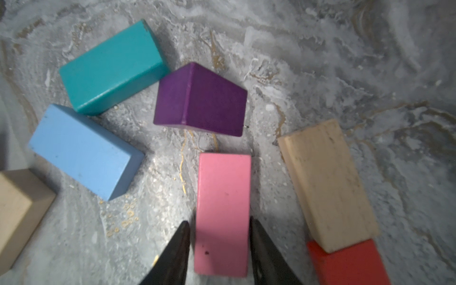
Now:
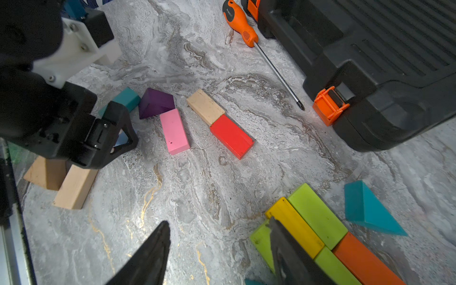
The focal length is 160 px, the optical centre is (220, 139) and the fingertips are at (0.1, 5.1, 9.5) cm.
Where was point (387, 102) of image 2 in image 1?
out of view
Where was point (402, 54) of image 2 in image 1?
out of view
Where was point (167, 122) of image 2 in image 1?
[214, 192]
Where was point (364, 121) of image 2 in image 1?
out of view
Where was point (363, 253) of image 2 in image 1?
out of view
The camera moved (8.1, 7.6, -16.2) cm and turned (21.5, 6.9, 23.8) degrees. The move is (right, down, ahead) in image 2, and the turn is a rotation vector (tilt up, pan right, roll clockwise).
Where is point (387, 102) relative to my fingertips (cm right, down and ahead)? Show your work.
Same point in image 1: out of view, so can't triangulate
Depth by eye ≈ 16.1 cm
Right of the camera ≈ 16.9 cm
Down from the camera ≈ -3.4 cm
From the fingertips = (right, down, depth) - fingertips = (16.9, -3.4, 16.1) - (0.1, 5.1, 9.5) = (16.8, -8.5, 6.6) cm
Between the fingers? no
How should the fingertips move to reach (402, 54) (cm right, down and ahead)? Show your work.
Same point in image 1: out of view, so can't triangulate
Depth by eye ≈ 18.1 cm
Right of the camera ≈ 20.7 cm
Down from the camera ≈ -9.0 cm
From the fingertips = (right, down, depth) - fingertips = (20.7, -9.0, 18.1) - (0.1, 5.1, 9.5) = (20.6, -14.1, 8.6) cm
Between the fingers? no
